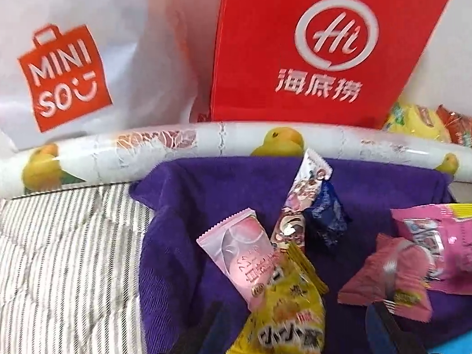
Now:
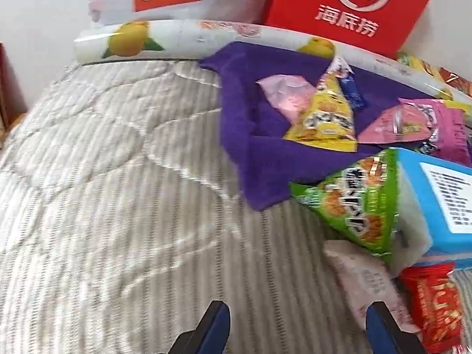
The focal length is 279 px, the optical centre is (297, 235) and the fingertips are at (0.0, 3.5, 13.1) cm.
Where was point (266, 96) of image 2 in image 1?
[211, 259]
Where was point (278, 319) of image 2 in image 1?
out of view
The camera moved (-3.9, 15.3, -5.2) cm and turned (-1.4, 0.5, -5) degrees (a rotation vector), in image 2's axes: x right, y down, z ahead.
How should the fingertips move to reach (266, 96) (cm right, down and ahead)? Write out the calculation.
Same point in image 1: (211, 259)
Lens distortion: too large to triangulate
Depth ≈ 26.7 cm
Right of the camera ≈ -3.3 cm
Down from the camera ≈ -14.7 cm
From the fingertips = (right, down, depth) - fingertips = (-3.3, -14.7, 26.7) - (0.0, 3.5, 13.1) = (-3.3, -18.2, 13.6) cm
Between the fingers? no
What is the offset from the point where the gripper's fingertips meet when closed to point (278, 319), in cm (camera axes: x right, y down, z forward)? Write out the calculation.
Same point in image 1: out of view, so can't triangulate
Depth ≈ 16.2 cm
Right of the camera ≈ -1.1 cm
Down from the camera ≈ 5.1 cm
From the fingertips = (right, down, depth) - fingertips = (-1.1, 5.1, 16.2) - (0.0, 3.5, 13.1) = (-1.1, 1.6, 3.1) cm
Between the fingers? no
